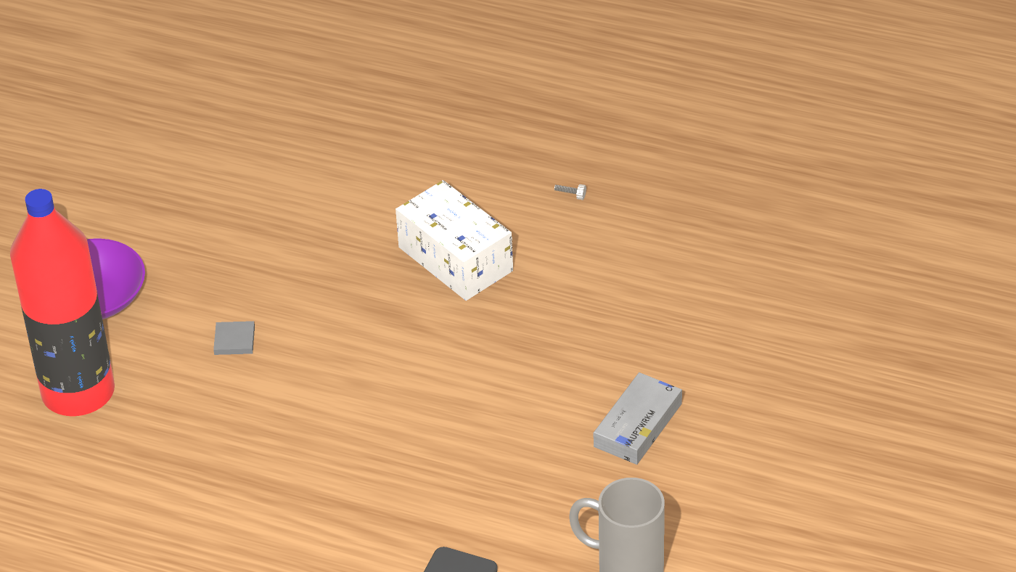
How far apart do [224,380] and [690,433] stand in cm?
55.9

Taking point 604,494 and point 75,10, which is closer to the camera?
point 604,494

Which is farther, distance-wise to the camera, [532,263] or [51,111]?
[51,111]

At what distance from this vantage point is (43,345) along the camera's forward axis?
3.21 metres

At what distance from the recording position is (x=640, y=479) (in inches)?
119.83

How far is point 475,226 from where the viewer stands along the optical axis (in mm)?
3404

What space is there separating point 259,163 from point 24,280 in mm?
527

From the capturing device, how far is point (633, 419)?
3225 millimetres

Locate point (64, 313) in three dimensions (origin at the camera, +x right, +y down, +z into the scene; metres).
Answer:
(-0.504, 0.031, 3.175)

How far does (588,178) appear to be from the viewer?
3558mm

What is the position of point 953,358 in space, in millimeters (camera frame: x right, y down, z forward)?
(530, 86, 3314)

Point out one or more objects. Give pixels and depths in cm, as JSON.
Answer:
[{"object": "tile", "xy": [234, 337], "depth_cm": 336.4}, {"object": "bottle", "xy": [61, 310], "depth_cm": 317.0}]

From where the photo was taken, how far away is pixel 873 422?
10.649ft

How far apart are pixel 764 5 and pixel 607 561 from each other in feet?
3.39

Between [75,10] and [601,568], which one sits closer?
[601,568]

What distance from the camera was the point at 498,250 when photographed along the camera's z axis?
339.8 centimetres

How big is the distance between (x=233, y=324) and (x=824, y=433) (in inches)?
28.57

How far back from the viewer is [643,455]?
10.555 feet
